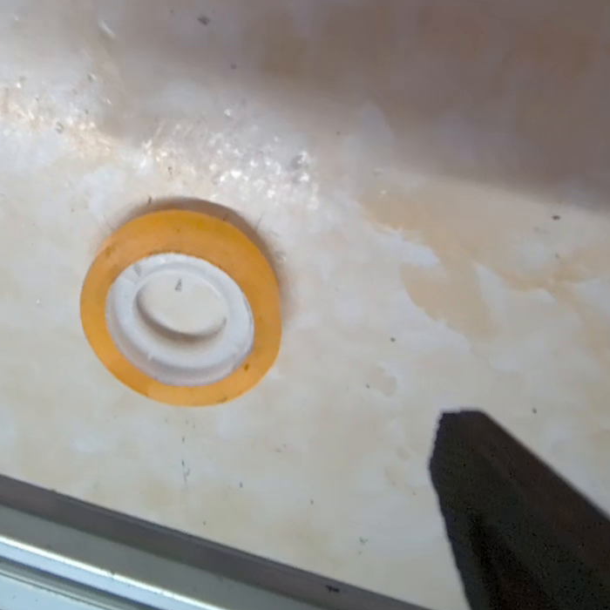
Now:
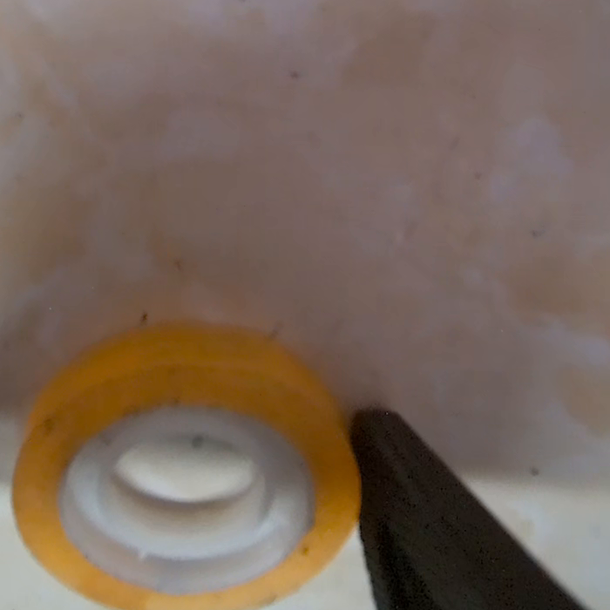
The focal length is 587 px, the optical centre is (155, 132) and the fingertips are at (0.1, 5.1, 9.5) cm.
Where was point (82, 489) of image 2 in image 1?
[119, 302]
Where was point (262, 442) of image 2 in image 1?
[226, 290]
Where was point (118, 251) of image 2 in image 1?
[136, 157]
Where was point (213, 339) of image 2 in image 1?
[195, 217]
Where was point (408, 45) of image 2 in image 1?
[293, 56]
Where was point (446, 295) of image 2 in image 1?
[325, 206]
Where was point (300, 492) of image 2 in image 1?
[245, 328]
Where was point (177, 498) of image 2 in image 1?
[170, 325]
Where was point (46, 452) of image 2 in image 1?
[103, 271]
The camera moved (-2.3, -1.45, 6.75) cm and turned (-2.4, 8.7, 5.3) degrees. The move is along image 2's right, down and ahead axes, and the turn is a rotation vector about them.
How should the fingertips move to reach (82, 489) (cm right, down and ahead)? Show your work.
Same point in image 1: (119, 302)
Lens distortion: small
Corrected for the turn = (119, 302) rotated by (2.4, -8.7, -5.3) degrees = (44, 285)
Disparity in y = 285 − 489 = -204 px
Pixels from centre = 285 − 132 = 153 px
Depth = (focal length × move down − pixels from centre × move ahead) ÷ disparity = (587 × (-1.45) − 153 × 6.75) ÷ (-204) = (-851.15 − 1032.75) ÷ (-204) = -1883.9 ÷ (-204) = 9.2 cm
Right of the camera ≈ -1.1 cm
Down from the camera ≈ 5.2 cm
From the fingertips = (right, down, depth) − fingertips = (-1.1, 5.2, 9.2) − (0.1, 5.1, 9.5) = (-1.2, 0.1, -0.3) cm
Between the fingers? yes
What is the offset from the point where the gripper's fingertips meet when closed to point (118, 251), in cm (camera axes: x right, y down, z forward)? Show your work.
Same point in image 1: (136, 157)
Lens distortion: small
Corrected for the turn = (136, 157) rotated by (2.4, -8.7, -5.3) degrees = (47, 138)
Disparity in y = 138 − 251 = -113 px
Pixels from centre = 138 − 132 = 6 px
Depth = (focal length × move down − pixels from centre × move ahead) ÷ disparity = (587 × (-1.45) − 6 × 6.75) ÷ (-113) = (-851.15 − 40.5) ÷ (-113) = -891.65 ÷ (-113) = 7.9 cm
Right of the camera = (x − centre x) × depth ÷ focal length = (118 − 155) × 7.9 ÷ 587 = -0.5 cm
Down from the camera = (y − centre y) × depth ÷ focal length = (251 − 132) × 7.9 ÷ 587 = 1.6 cm
From the fingertips = (right, down, depth) − fingertips = (-0.5, 1.6, 7.9) − (0.1, 5.1, 9.5) = (-0.6, -3.5, -1.6) cm
Between the fingers? no
